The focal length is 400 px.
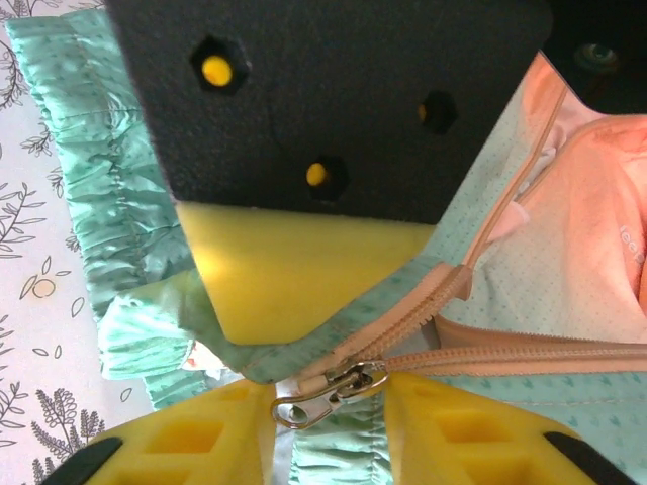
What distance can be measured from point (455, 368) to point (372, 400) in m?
0.021

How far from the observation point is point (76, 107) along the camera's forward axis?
147 mm

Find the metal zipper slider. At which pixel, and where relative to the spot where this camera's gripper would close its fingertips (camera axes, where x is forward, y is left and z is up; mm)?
(339, 390), offset (-10, -1, 4)

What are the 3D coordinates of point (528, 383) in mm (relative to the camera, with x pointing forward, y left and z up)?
(92, -48, -33)

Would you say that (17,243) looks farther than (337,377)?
Yes

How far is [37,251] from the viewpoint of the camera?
157 millimetres

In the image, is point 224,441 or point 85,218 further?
point 85,218

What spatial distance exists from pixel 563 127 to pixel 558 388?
320mm

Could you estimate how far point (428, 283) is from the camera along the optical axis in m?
0.091

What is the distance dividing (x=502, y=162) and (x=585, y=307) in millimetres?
115

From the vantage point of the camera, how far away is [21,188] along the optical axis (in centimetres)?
16.3

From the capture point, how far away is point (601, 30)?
8.8 centimetres

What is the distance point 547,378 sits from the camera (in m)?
0.093

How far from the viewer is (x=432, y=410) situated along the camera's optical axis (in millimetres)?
71

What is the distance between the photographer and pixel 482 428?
0.231 ft

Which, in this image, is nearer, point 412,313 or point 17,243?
point 412,313

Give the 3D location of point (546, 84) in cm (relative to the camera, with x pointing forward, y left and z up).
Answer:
(33.7, -19.0, 13.6)

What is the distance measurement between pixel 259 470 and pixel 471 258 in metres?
0.205
